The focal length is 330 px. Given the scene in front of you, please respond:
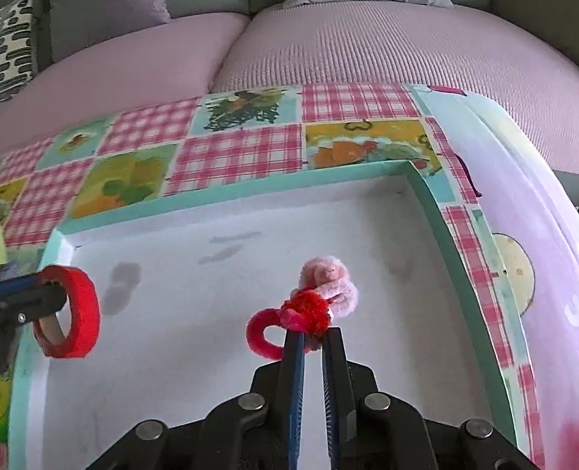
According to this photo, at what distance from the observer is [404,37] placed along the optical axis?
18.18 inches

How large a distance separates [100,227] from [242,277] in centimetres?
13.1

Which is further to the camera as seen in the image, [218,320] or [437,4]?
[437,4]

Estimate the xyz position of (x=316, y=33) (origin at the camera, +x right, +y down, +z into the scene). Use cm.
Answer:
(4.2, -35.1, 49.7)

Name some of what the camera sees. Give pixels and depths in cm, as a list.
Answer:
- fuzzy pink-red flower (319, 301): 11.8 cm
- tray (434, 217): 19.2 cm

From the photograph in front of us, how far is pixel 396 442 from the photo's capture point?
58 mm

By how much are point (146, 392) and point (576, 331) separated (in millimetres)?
282

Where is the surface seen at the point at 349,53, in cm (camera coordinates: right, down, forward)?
(8.5, -27.2, 43.5)

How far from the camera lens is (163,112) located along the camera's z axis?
0.37 meters

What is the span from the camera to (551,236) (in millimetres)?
199

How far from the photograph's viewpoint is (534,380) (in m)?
0.14

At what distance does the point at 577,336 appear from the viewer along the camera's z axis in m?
0.15

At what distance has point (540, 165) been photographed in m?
0.26

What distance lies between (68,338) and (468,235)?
25.7cm

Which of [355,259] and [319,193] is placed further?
[319,193]

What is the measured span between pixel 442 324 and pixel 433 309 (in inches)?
0.41

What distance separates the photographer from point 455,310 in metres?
0.17

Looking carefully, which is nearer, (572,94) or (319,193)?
(319,193)
